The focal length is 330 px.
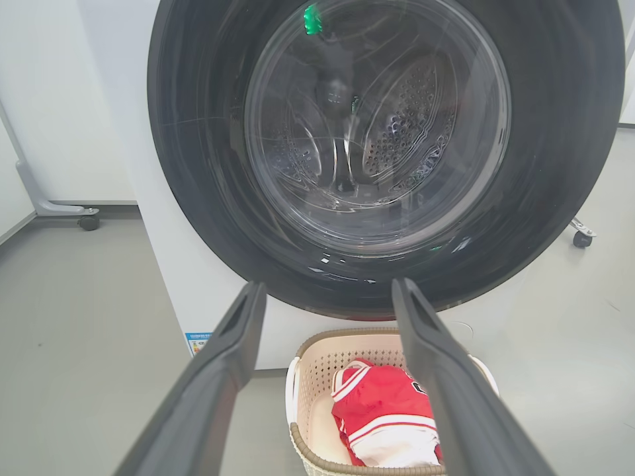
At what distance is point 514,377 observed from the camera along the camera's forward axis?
606mm

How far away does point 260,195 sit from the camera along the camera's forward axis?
0.40 meters

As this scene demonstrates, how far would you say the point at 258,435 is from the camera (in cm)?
51.6

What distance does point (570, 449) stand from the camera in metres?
0.49

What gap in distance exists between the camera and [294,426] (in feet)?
1.25

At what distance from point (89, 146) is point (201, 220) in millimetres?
699

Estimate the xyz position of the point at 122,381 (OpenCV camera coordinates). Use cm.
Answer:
(-35.2, 26.2, 59.1)

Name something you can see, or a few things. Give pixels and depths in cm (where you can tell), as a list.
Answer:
- door (327, 285): 42.8 cm
- glass (377, 133)

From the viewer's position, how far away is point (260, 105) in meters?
0.36

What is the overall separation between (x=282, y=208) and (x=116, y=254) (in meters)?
0.71

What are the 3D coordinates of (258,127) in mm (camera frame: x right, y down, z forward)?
(-67, -126, 372)

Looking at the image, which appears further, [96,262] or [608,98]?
[96,262]

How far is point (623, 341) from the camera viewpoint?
683 millimetres

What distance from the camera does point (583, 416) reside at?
539 millimetres

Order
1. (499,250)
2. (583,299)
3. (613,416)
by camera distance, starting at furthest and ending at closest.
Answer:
(583,299)
(613,416)
(499,250)

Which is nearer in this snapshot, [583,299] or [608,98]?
[608,98]

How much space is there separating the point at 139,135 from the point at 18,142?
787 millimetres

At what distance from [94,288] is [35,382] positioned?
25.3 cm
